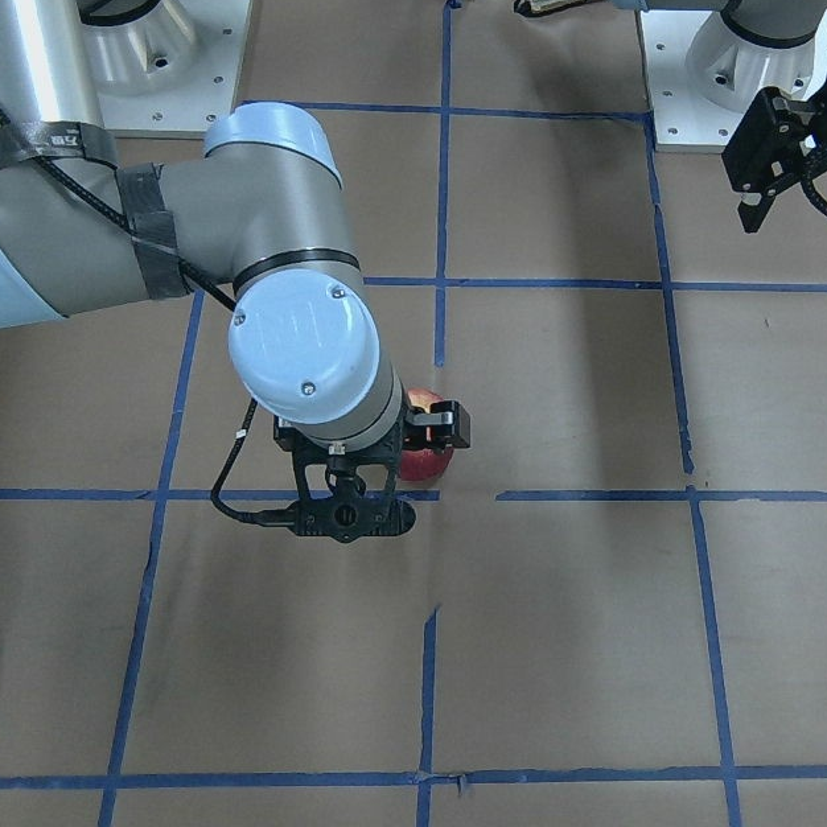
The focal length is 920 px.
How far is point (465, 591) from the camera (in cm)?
81.0
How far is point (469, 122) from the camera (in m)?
1.088
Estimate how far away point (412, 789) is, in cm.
73.2
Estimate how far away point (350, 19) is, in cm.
116.0
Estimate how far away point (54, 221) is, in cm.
50.8
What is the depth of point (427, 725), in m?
0.753
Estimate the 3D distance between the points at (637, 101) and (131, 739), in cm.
85.4
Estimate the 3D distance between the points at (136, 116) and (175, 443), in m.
0.414
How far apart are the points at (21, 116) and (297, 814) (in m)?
0.542
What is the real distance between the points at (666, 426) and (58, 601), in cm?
57.1
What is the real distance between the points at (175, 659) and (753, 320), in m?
0.642
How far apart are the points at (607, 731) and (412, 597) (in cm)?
19.7
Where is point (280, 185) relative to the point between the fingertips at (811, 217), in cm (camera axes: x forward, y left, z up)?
-7.2, 32.8, 0.7
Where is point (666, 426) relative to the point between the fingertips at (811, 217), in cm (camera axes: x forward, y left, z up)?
30.1, 4.4, -15.8
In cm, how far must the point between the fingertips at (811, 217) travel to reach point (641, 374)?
35.4
